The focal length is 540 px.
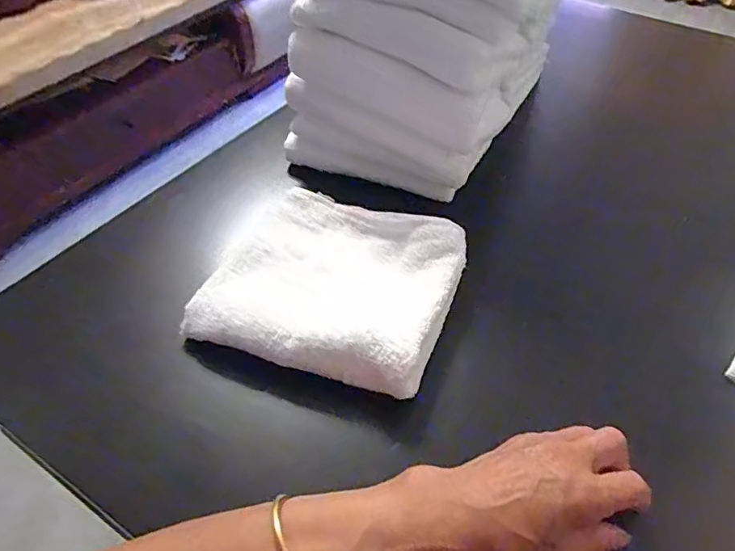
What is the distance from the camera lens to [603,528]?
318mm

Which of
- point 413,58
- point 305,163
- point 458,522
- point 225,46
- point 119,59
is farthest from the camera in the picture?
point 225,46

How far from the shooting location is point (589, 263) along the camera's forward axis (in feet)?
7.470

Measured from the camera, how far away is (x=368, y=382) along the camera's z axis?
0.393 metres

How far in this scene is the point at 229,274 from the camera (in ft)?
1.519

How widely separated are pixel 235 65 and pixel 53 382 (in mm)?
1718

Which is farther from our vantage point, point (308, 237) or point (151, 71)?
point (151, 71)

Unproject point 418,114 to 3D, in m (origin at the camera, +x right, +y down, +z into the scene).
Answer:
(0.050, -0.155, 0.517)

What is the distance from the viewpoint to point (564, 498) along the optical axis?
0.298 meters

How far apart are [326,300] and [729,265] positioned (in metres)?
2.250

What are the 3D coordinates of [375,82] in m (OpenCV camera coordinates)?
(0.008, -0.188, 0.525)

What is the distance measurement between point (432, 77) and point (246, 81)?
6.363ft

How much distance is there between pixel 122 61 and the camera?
5.743 feet

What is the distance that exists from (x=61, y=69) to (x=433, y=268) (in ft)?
5.015

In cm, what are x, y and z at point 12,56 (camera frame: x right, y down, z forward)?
(-94.1, -58.4, 149.2)

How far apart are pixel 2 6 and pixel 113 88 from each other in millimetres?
416

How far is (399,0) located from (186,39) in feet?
5.598

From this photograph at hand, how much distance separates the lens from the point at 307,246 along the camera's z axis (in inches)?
18.81

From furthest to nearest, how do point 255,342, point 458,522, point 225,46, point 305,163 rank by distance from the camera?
1. point 225,46
2. point 305,163
3. point 255,342
4. point 458,522

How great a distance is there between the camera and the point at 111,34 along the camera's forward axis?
1.563 meters

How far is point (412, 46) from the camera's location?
478 millimetres

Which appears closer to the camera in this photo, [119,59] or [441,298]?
[441,298]

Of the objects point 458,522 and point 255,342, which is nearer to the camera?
point 458,522
